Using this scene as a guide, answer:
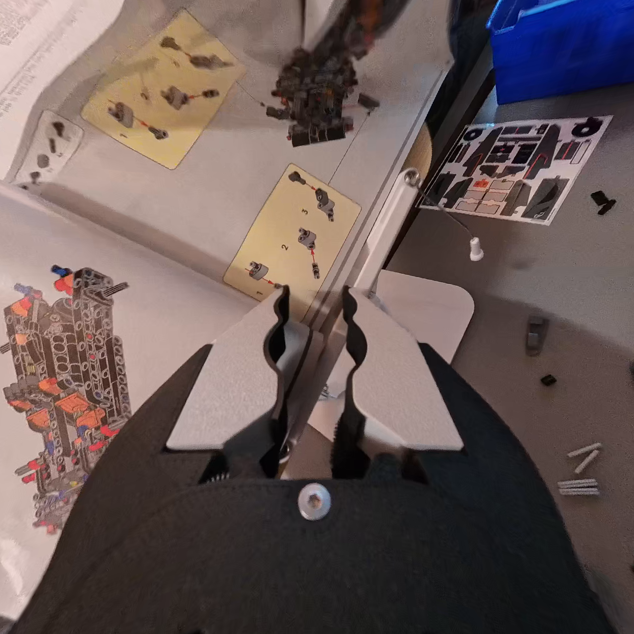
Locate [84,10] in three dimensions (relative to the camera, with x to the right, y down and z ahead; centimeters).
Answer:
(-14.9, -19.6, 17.0)

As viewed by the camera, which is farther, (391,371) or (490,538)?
(391,371)

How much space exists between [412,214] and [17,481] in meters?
0.449

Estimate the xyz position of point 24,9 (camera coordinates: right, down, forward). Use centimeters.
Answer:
(-19.3, -20.4, 17.6)

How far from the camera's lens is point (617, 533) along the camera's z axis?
0.620ft

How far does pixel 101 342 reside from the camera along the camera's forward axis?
0.126m

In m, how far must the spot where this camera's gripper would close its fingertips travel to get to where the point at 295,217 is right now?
0.053

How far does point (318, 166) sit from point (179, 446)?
176 mm

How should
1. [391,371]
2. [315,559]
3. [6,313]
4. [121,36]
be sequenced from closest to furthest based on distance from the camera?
[315,559] < [391,371] < [6,313] < [121,36]

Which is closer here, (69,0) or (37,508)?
(37,508)

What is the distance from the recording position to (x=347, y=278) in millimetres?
170

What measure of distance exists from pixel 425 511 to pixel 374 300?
30.5cm

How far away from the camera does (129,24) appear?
0.166 m

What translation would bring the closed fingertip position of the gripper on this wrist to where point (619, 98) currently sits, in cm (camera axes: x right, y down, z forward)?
(34.3, -23.2, 15.0)

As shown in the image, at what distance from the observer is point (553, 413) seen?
230 mm

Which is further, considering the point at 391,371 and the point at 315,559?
the point at 391,371

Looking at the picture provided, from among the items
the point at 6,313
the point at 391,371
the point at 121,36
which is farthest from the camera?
the point at 121,36

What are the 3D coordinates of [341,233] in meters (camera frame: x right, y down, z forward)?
(0.016, -0.054, 0.174)

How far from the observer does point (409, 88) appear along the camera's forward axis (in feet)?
0.668

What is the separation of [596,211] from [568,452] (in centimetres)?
23.9

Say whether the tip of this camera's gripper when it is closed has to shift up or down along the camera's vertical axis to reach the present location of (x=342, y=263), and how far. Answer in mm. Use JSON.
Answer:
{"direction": "up", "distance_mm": 19}

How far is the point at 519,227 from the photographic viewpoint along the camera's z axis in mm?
304

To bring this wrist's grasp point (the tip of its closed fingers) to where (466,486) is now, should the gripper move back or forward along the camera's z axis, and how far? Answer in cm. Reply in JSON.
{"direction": "back", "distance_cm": 9.7}

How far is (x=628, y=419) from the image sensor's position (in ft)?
0.679

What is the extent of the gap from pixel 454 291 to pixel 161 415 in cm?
31.7

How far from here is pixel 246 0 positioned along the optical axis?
0.590 feet

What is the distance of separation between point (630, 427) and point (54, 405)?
37.9 centimetres
